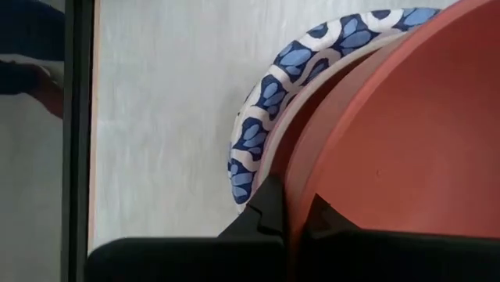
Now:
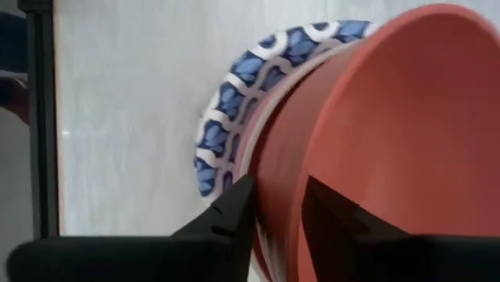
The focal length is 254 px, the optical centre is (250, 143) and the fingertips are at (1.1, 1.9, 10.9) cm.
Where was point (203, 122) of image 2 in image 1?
[241, 120]
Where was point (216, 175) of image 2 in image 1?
[252, 179]
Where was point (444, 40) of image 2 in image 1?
out of view
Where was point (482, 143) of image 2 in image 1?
out of view
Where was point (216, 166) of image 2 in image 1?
[254, 169]
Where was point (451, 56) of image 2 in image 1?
out of view
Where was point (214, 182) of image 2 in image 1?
[251, 187]
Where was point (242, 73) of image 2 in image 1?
[288, 65]
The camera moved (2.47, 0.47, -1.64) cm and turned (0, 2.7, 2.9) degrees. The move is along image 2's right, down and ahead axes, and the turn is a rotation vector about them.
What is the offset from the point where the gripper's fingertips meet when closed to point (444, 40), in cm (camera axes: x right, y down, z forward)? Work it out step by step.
Match in image 1: out of view, so can't triangulate
Estimated depth ≈ 10.7 cm
Right of the camera = (x - centre x) · depth / focal length = (444 - 250) · 10.7 / 254 = 8.2 cm
Down from the camera = (y - centre y) · depth / focal length = (40 - 143) · 10.7 / 254 = -4.3 cm
Offset = (right, down, depth) - fingertips = (8.2, -4.3, 10.7) - (1.1, 1.9, 10.9) = (7.1, -6.2, -0.2) cm
Between the fingers? no
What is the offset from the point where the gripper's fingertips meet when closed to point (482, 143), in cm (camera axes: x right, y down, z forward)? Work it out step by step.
Match in image 1: out of view, so can't triangulate
Estimated depth ≈ 13.0 cm
Right of the camera = (x - centre x) · depth / focal length = (482 - 250) · 13.0 / 254 = 11.9 cm
Down from the camera = (y - centre y) · depth / focal length = (143 - 143) · 13.0 / 254 = 0.0 cm
Offset = (right, down, depth) - fingertips = (11.9, 0.0, 13.0) - (1.1, 1.9, 10.9) = (10.8, -1.9, 2.1) cm
Between the fingers? no
